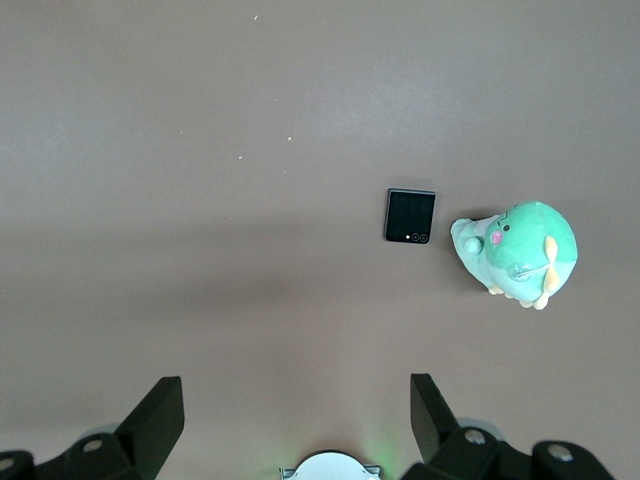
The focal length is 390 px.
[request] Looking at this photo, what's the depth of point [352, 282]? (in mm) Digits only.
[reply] 647
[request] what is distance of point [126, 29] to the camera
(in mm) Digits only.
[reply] 569
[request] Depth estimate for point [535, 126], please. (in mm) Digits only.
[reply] 584
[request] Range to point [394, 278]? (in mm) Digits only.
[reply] 644
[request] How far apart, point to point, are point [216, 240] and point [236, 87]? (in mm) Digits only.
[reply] 242
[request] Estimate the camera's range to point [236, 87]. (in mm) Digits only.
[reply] 583
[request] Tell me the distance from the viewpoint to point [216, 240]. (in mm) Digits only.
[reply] 638
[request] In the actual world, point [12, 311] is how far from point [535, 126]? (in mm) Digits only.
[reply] 925
